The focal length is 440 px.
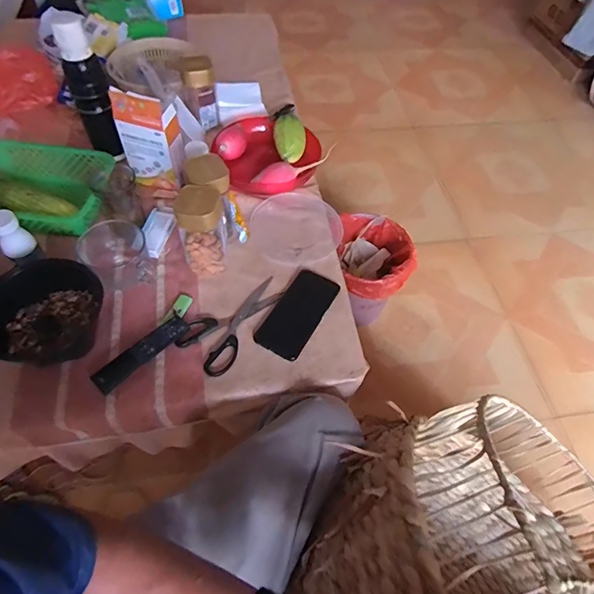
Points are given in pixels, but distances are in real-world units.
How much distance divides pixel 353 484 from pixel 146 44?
1039mm

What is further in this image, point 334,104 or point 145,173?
point 334,104

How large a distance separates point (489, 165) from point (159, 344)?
1449mm

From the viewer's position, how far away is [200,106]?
0.894 metres

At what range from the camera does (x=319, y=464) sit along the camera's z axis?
0.539 metres

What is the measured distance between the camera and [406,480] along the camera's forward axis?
0.511 metres

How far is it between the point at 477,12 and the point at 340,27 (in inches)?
29.46

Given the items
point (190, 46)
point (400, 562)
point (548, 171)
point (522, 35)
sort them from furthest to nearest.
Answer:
point (522, 35)
point (548, 171)
point (190, 46)
point (400, 562)

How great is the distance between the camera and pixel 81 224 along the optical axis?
0.740 m

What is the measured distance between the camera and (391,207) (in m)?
1.457

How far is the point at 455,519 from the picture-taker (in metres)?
0.849

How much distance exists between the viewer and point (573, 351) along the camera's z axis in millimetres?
1165

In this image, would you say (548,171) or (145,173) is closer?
(145,173)

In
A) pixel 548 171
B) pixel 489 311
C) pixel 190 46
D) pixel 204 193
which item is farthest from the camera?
pixel 548 171

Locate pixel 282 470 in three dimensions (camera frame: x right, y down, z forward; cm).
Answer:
(-1.7, 21.2, 53.3)

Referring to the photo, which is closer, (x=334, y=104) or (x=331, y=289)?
(x=331, y=289)

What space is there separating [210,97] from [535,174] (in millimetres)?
1219

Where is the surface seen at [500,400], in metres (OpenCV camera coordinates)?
(0.322, 0.164, 0.688)

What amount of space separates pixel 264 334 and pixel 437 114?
147.1cm

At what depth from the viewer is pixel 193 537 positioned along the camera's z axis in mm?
492

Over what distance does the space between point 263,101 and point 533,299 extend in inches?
35.37

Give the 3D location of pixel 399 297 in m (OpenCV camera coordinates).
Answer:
(0.310, 0.001, 1.319)

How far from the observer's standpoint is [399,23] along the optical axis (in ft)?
6.782
